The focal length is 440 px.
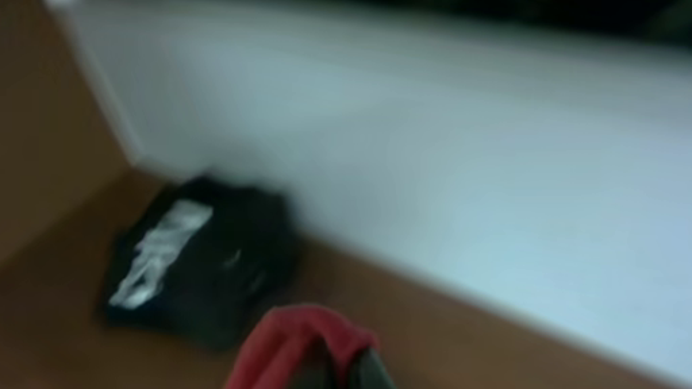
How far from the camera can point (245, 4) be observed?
55.7cm

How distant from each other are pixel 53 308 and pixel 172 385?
0.29 meters

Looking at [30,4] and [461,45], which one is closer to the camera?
[461,45]

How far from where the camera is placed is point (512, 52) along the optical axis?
420 mm

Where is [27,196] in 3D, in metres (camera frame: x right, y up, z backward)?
(-0.615, -0.004, -0.830)

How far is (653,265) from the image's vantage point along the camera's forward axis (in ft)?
1.56

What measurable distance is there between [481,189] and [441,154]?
0.07 m

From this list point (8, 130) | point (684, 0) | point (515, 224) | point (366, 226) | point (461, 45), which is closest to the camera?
point (684, 0)

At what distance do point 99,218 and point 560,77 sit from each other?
869mm

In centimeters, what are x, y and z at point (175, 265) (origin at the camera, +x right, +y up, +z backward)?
(-25.8, -10.7, -65.5)

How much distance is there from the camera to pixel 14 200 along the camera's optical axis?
811 mm

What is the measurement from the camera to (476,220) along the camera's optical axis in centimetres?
57.0

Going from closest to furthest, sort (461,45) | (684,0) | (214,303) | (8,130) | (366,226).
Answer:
(684,0) → (461,45) → (214,303) → (366,226) → (8,130)

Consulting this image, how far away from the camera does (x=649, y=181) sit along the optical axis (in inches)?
16.53

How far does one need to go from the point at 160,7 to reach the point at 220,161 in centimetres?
27.9

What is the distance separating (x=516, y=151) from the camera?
0.48 metres

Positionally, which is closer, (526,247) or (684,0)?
(684,0)

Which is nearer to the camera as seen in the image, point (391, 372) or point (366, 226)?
point (391, 372)

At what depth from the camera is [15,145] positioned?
788 millimetres

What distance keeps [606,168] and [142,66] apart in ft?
2.36

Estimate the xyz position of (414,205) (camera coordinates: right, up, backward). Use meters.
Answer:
(0.095, -0.016, -0.614)

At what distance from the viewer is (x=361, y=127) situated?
0.57 metres

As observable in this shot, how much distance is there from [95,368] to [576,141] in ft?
2.33
